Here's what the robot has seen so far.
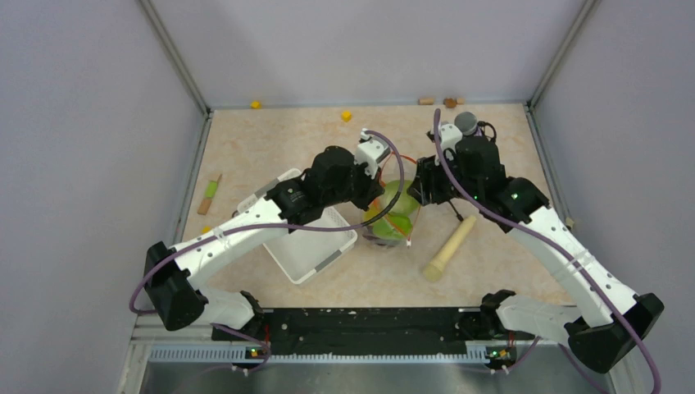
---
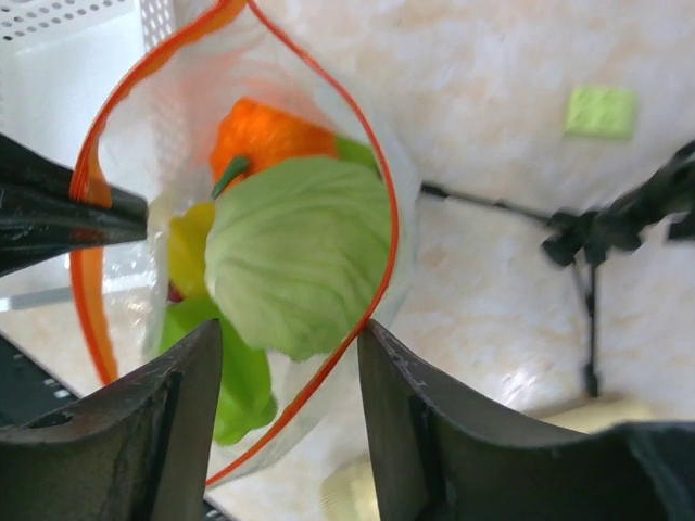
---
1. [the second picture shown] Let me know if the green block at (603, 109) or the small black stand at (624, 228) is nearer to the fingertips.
the small black stand
